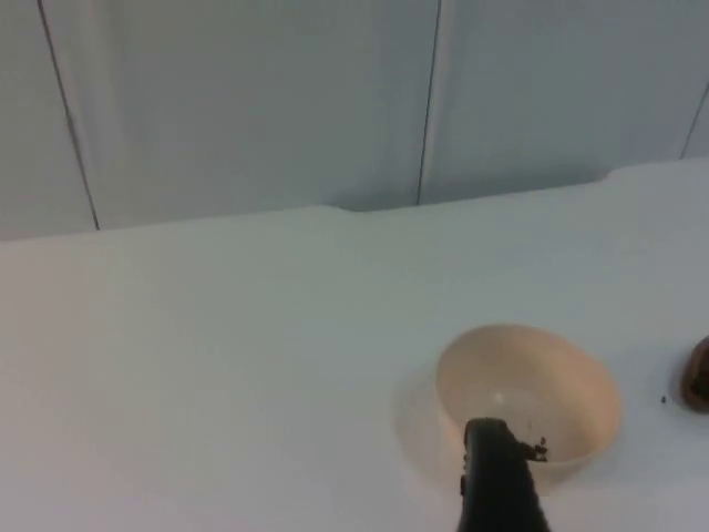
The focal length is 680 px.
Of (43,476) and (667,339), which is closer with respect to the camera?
(43,476)

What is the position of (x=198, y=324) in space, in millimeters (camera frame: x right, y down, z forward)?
(-160, 46, 679)

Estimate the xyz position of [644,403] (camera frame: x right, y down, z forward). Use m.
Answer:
(0.262, 0.115, 0.629)

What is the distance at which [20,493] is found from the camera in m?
0.523

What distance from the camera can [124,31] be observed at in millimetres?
642

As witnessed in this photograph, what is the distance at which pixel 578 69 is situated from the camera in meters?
0.827

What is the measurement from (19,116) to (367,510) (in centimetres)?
49.7

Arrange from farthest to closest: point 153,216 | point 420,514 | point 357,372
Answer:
point 153,216
point 357,372
point 420,514

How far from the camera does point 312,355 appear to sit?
655 mm

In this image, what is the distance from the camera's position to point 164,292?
2.345 feet

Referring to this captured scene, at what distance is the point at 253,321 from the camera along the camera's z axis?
27.02 inches

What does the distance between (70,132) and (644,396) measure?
61.8 cm

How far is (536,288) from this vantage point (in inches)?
29.58

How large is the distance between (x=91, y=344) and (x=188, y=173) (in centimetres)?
22.4

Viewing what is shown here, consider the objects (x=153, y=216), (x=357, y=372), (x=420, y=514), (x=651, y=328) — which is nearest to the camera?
(x=420, y=514)

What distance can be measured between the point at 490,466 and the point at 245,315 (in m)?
0.611

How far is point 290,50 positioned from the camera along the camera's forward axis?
2.305 feet

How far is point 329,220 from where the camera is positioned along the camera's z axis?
2.743 feet

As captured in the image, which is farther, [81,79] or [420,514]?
[81,79]

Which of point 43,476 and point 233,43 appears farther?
point 233,43

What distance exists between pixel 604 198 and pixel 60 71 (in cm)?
66.7

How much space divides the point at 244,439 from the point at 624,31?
2.084 feet

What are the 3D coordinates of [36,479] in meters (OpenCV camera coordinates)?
(-0.251, 0.156, 0.533)
